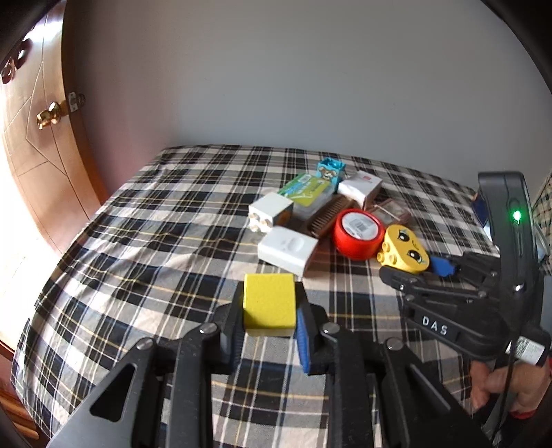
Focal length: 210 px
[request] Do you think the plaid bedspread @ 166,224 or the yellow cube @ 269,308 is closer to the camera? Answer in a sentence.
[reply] Looking at the plaid bedspread @ 166,224 and the yellow cube @ 269,308, what sits nearer the lens is the yellow cube.
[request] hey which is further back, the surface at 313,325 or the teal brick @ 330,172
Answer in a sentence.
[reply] Given the surface at 313,325 and the teal brick @ 330,172, the farther one from the lens is the teal brick @ 330,172.
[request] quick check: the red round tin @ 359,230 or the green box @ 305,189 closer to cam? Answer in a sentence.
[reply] Checking the red round tin @ 359,230 against the green box @ 305,189, the one with less depth is the red round tin.
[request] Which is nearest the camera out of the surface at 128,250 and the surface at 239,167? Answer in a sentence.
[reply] Depth-wise, of the surface at 128,250 and the surface at 239,167, the nearer is the surface at 128,250.
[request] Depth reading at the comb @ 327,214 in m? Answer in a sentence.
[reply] The camera depth at the comb @ 327,214 is 0.237 m.
